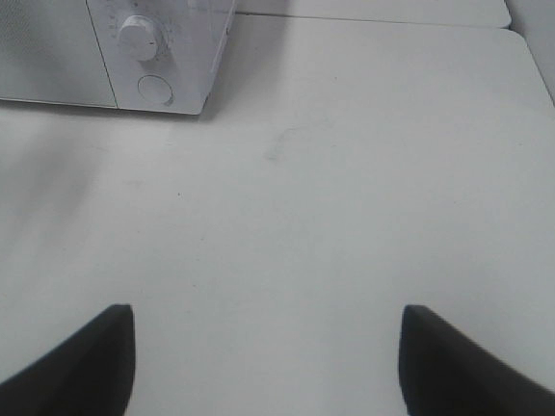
Question: Does the round recessed button near <154, 89> fall inside the left half of the frame?
Answer: yes

Question: Is the round recessed button near <154, 89> less or more of a hazard to an arm working on the right side of the view than to one on the left?
Answer: less

Question: If I flick the microwave near <145, 55> sideways toward whichever left-or-right border of the image is farthest, does it go right or left?
Answer: right

